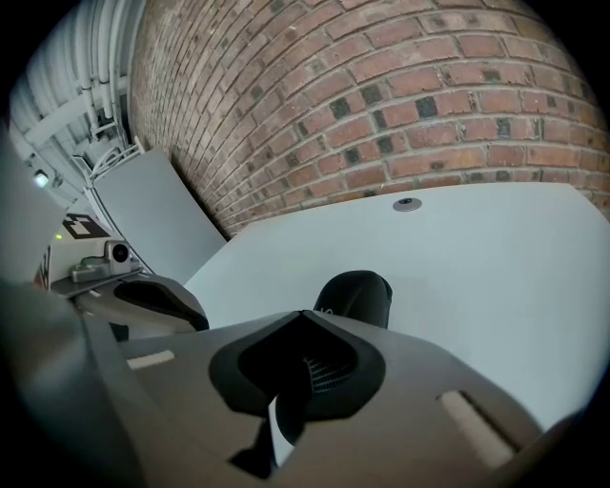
[INFO] viewer distance to point (328, 261) (cm): 24.3
[INFO] sensor-to-point (237, 178) distance (cm): 57.5
[INFO] point (383, 183) → point (237, 178) length (cm): 57.3
[INFO] point (340, 272) to point (224, 264) dist (cm): 43.2
[INFO] depth of point (340, 272) (cm): 21.2
